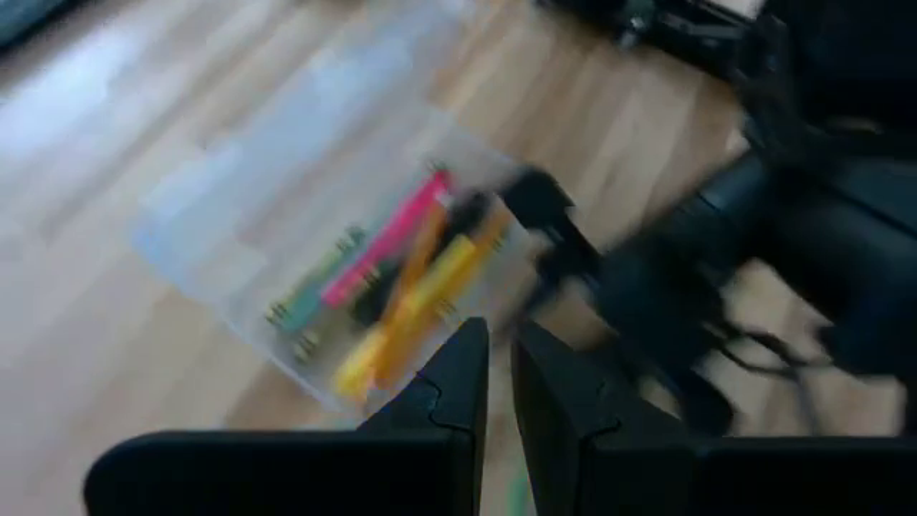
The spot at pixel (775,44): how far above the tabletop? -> roughly 0.186m
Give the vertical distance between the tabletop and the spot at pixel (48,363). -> roughly 0.000m
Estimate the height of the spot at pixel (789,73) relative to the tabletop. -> roughly 0.185m
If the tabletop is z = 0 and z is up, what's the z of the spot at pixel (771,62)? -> roughly 0.182m
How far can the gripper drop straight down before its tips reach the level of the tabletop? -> roughly 0.207m
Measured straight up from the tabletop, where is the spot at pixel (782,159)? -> roughly 0.166m
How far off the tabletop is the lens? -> roughly 0.313m
